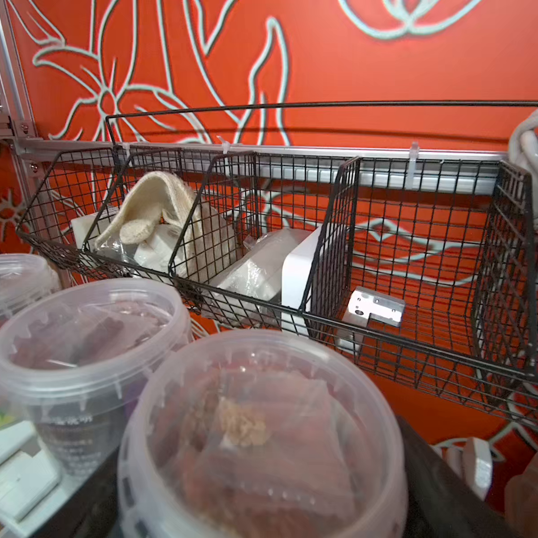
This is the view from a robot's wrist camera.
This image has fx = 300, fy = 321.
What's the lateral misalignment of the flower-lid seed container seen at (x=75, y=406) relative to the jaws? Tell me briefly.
Just about 6.9 centimetres to the left.

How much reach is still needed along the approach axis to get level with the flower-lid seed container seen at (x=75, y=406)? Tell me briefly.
1.0 centimetres from the fingertips.

